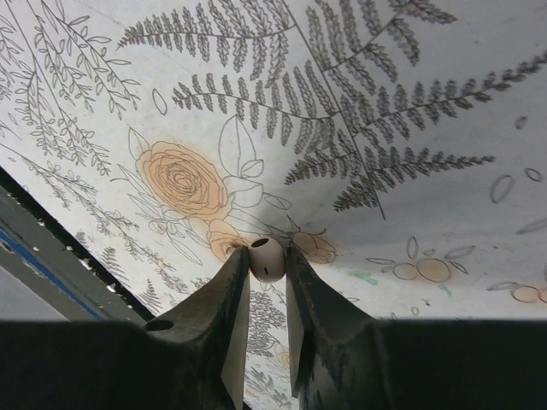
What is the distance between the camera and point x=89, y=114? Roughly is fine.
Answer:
The camera is 0.14 metres from point x=89, y=114.
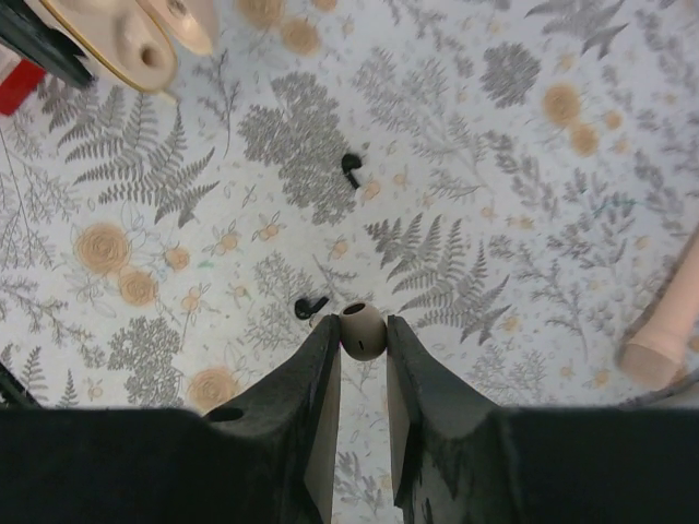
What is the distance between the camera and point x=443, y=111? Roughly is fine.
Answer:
The camera is 0.43 metres from point x=443, y=111.
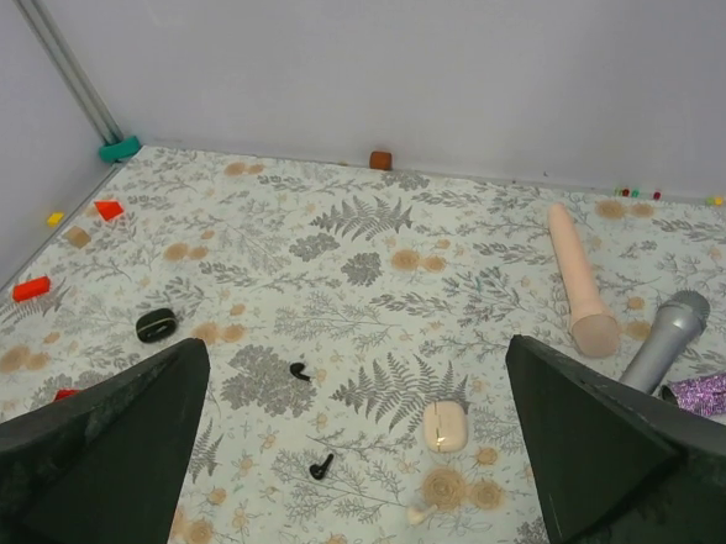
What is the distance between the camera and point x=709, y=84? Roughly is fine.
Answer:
The camera is 0.63 metres from point x=709, y=84.
